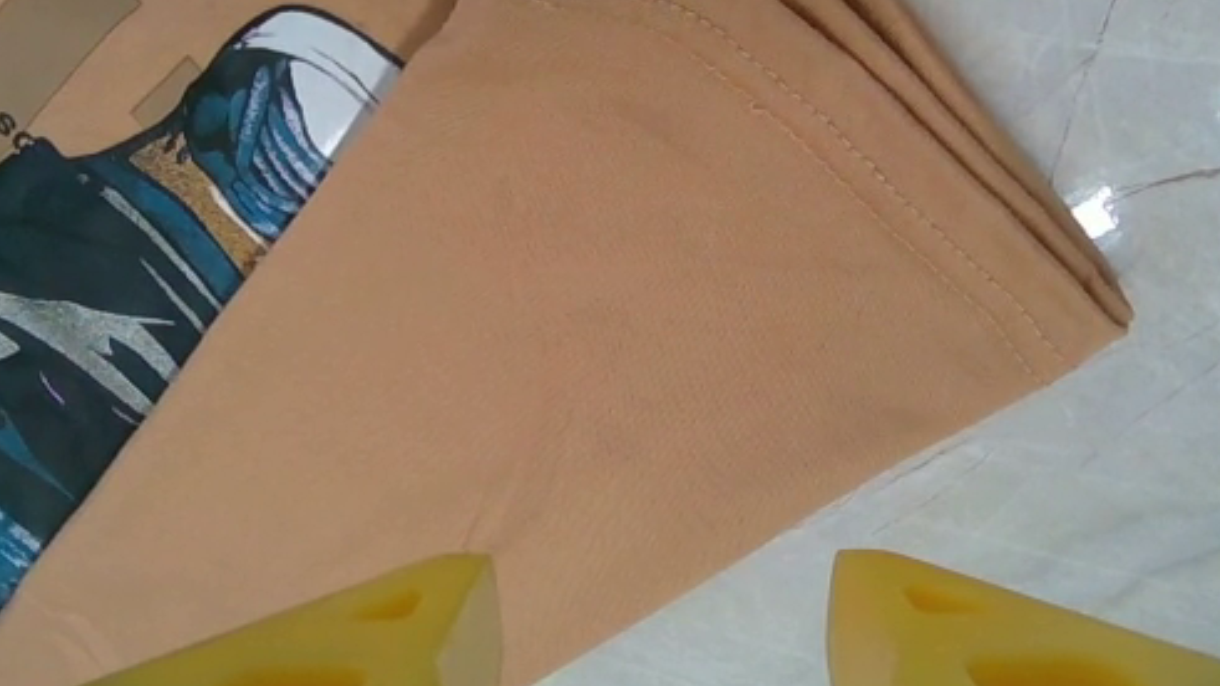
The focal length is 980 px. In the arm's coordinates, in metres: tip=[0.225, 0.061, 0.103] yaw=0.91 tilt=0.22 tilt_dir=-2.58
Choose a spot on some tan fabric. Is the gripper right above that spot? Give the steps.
Tan fabric: pixel (674, 244)
Where the gripper would land: (761, 232)
Gap right in the picture ≈ -0.016 m
Gap up in the picture ≈ -0.004 m
Picture right, in the arm's axes = (cos(yaw), sin(yaw)) = (cos(0.91), sin(0.91)) = (0.614, 0.790)
Picture up, in the arm's axes = (-sin(yaw), cos(yaw)) = (-0.790, 0.614)
Move = gap right × picture right + gap up × picture up = -0.016 × (0.614, 0.790) + (-0.004) × (-0.790, 0.614) = (-0.007, -0.015) m
Target = tip + move = (0.225, 0.061) + (-0.007, -0.015) = (0.218, 0.046) m
Distance to move = √((-0.007)² + (-0.015)²) = 0.017 m
Lined up (within 0.02 m)? 0.017 < 0.02, so yes
